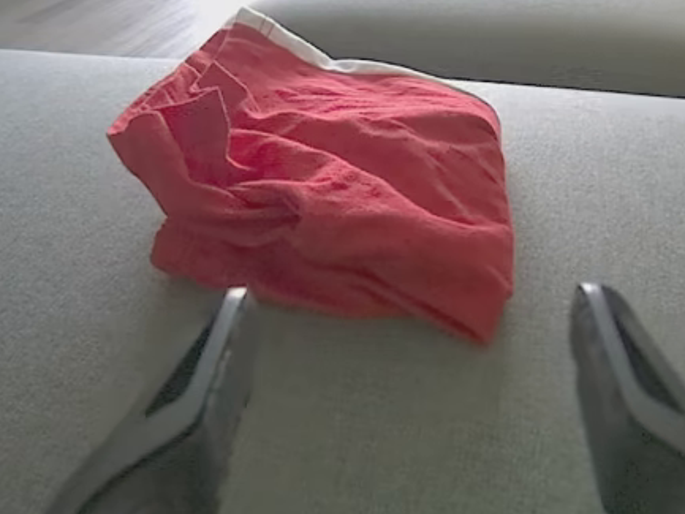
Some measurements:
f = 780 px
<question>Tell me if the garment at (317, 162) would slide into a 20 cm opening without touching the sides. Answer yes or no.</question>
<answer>Yes.</answer>
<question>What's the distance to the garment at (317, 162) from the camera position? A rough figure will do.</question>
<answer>Roughly 30 cm.</answer>
